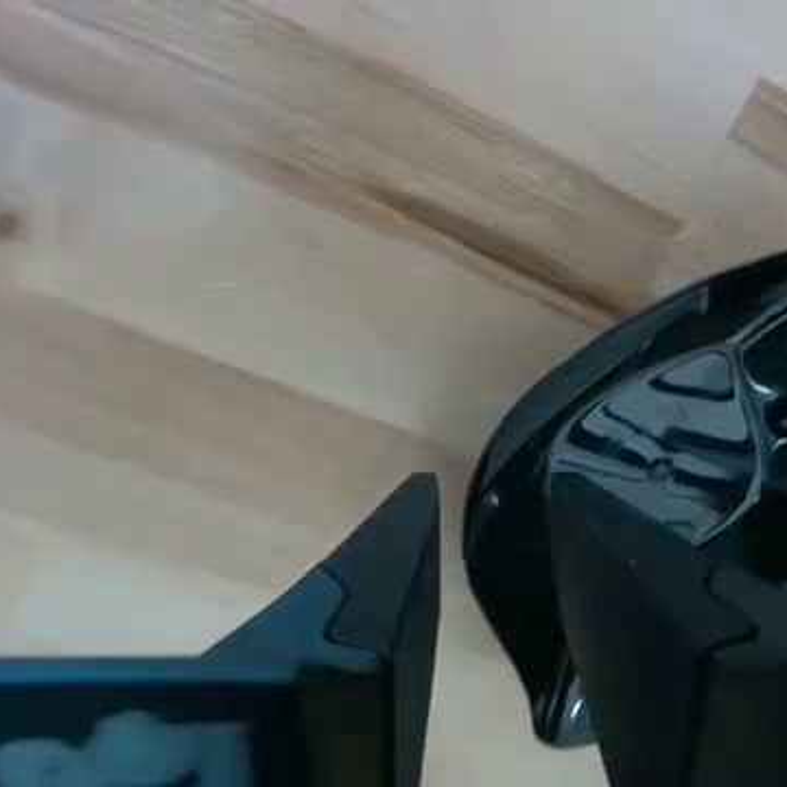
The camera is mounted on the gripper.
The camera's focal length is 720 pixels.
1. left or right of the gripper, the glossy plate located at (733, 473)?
right
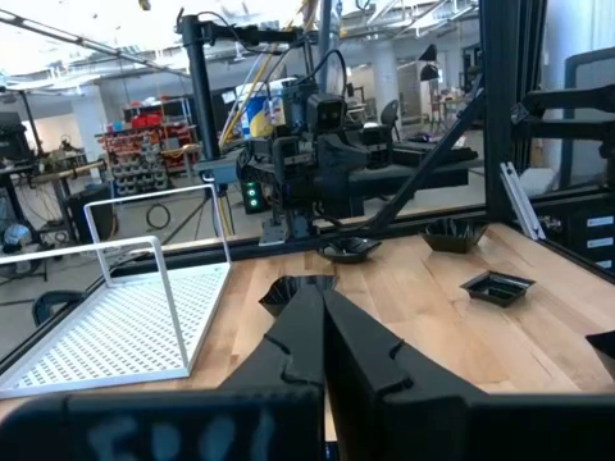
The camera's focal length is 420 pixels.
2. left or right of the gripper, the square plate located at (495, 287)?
right
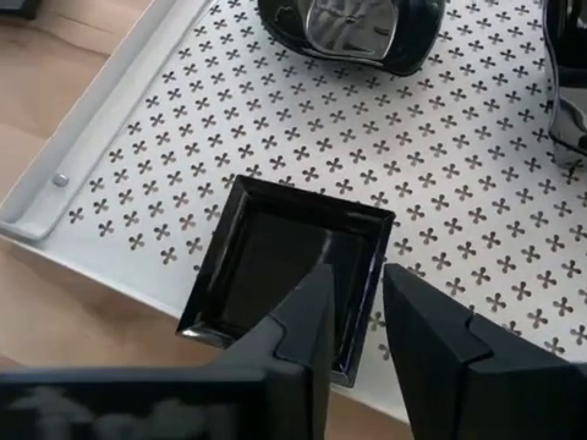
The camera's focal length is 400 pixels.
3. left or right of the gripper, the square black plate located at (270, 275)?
left
